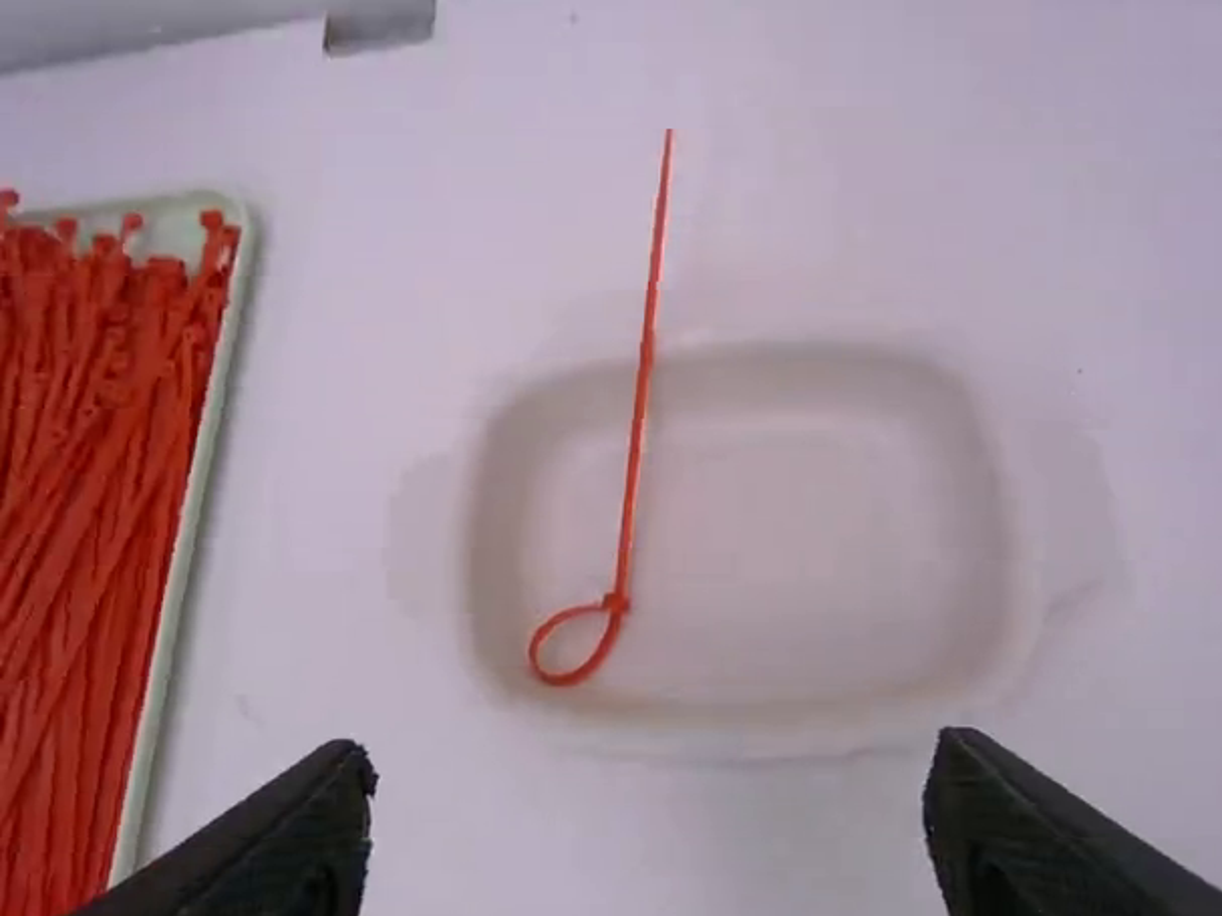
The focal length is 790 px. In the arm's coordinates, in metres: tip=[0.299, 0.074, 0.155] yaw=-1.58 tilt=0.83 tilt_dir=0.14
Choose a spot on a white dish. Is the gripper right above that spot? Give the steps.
White dish: pixel (987, 506)
Spot straight below the gripper: (747, 788)
Error right in the picture ≈ 0.086 m
Error up in the picture ≈ 0.088 m
Picture right, in the arm's axes = (cos(yaw), sin(yaw)) = (cos(-1.58), sin(-1.58)) = (-0.009, -1.000)
Picture up, in the arm's axes = (-sin(yaw), cos(yaw)) = (1.000, -0.009)
Move = error right × picture right + error up × picture up = 0.086 × (-0.009, -1.000) + 0.088 × (1.000, -0.009) = (0.087, -0.087) m
Target = tip + move = (0.299, 0.074) + (0.087, -0.087) = (0.386, -0.013) m
Length of the move = √(0.087² + (-0.087)²) = 0.123 m
Lined up (within 0.02 m)? 0.123 ≥ 0.02, so no
